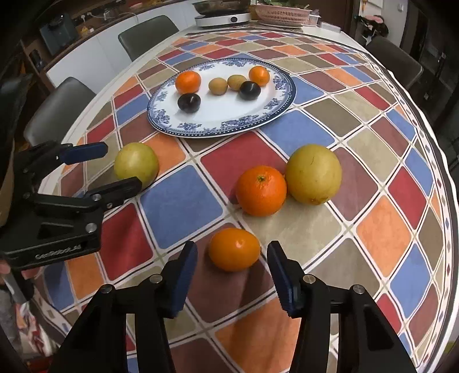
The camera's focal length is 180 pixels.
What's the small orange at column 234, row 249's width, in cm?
3.5
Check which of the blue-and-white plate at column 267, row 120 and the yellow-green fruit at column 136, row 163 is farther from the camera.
blue-and-white plate
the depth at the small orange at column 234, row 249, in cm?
11.5
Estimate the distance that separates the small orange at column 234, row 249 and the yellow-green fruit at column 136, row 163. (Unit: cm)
11.6
